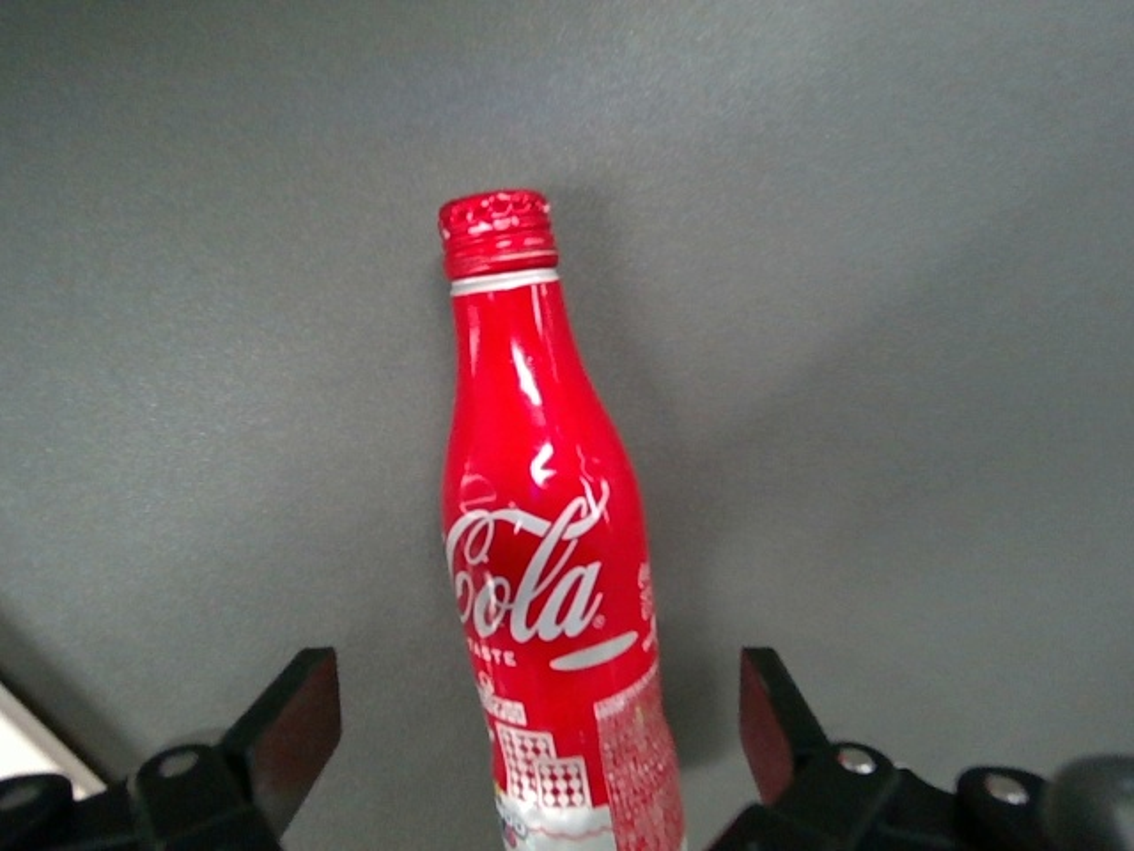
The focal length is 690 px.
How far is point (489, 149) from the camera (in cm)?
18.6
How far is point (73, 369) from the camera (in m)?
0.190
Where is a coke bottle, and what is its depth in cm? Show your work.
Pixel: (541, 504)
Edges: (445, 540), (642, 513)
Apparent size = sqrt((642 - 445)**2 + (540 - 513)**2) = 199 px
Real size ~ 4.8 cm
Distance = focal length * real size / apparent size = 690 * 4.8 / 199 = 16.6 cm
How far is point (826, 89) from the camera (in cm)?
18.8
